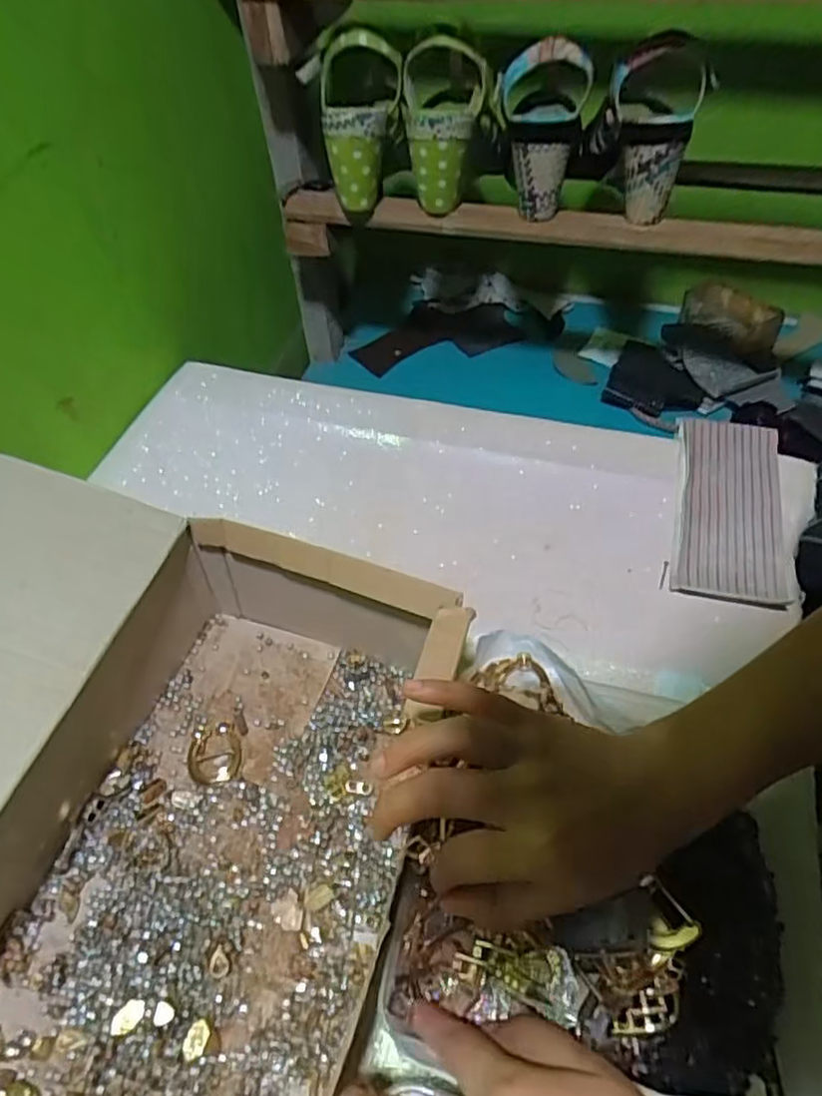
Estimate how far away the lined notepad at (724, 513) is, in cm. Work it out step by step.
Opposite edges: (731, 422), (731, 601)
True size ≈ 14.7 cm
Apparent size = 601 − 422 = 179 px
Focal length ≈ 670 px
Distance from the camera = focal length × true size / apparent size = 670 × 14.7 / 179 = 55.0 cm
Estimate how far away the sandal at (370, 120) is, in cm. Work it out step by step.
Opposite edges: (363, 27), (354, 220)
True size ≈ 18.5 cm
Apparent size = √((363 − 354)² + (220 − 27)²) = 193 px
Distance from the camera = focal length × true size / apparent size = 670 × 18.5 / 193 = 64.2 cm
